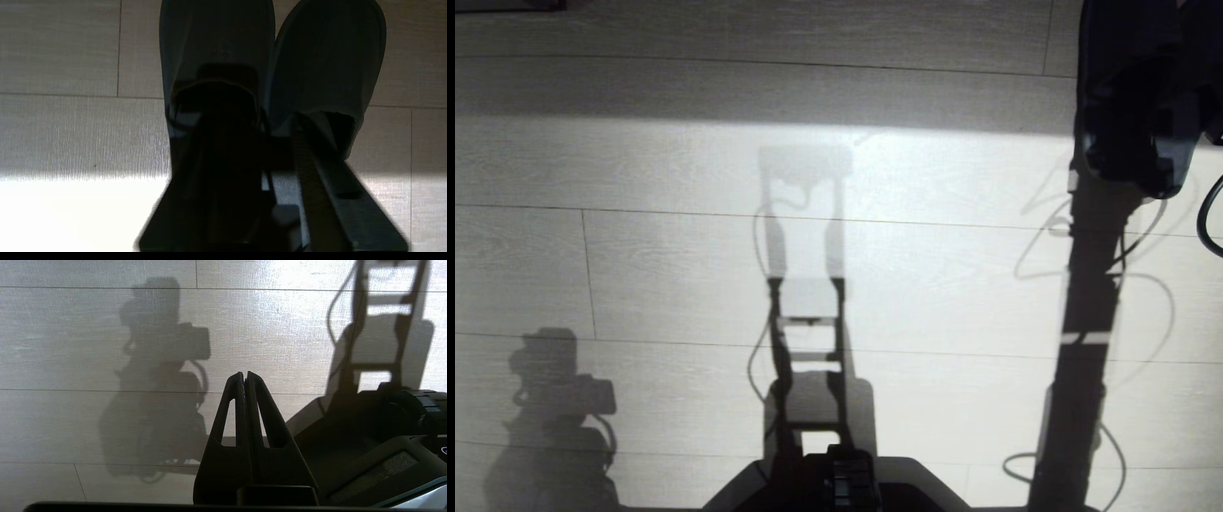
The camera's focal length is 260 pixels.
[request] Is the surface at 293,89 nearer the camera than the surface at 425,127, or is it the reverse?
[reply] The surface at 293,89 is closer.
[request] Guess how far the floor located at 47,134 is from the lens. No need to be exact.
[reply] Somewhere near 24 centimetres.
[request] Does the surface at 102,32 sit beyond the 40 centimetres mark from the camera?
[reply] No.
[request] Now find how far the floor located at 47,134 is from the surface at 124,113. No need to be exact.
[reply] Approximately 7 centimetres.
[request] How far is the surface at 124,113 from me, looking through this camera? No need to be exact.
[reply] About 24 centimetres from the camera.
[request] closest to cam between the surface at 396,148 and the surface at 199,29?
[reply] Going with the surface at 199,29.
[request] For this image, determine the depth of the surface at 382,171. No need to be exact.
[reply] Approximately 27 centimetres.
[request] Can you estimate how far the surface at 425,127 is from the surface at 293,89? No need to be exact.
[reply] That's roughly 17 centimetres.
